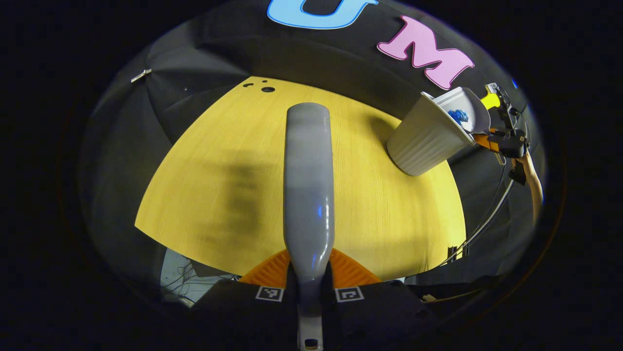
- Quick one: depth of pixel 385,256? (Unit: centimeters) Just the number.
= 28
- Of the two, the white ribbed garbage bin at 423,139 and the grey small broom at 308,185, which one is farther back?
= white ribbed garbage bin
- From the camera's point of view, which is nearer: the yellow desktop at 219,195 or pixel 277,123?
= yellow desktop at 219,195
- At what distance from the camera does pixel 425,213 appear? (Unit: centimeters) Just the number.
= 37
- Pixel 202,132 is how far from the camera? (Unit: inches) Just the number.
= 13
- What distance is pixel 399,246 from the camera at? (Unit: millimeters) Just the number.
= 301
